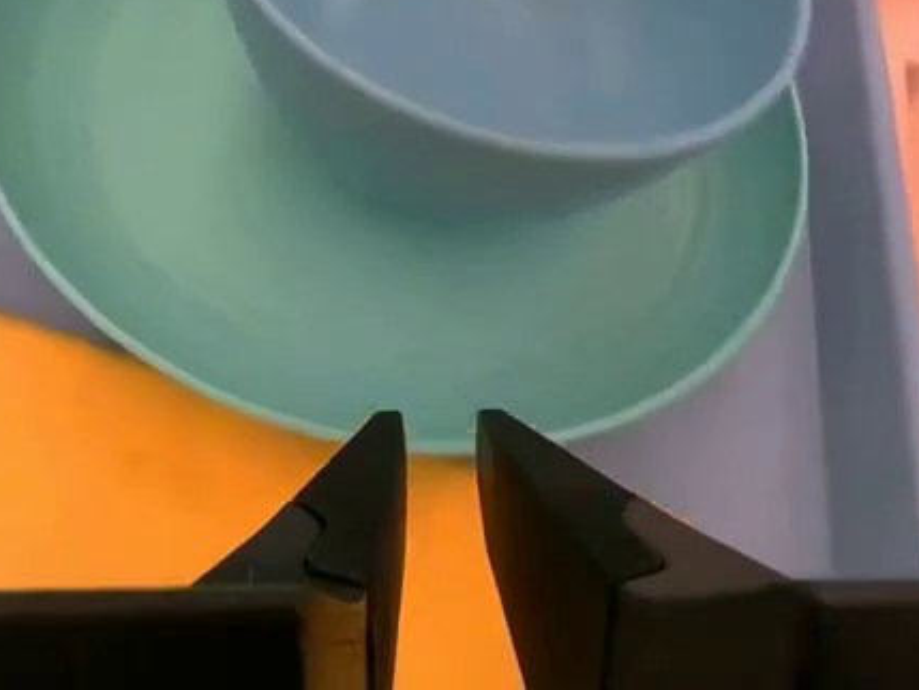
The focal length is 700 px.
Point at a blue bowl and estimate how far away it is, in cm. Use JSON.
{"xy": [515, 58], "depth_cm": 22.3}
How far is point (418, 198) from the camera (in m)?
0.17
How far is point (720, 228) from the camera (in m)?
0.21
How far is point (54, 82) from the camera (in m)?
0.21
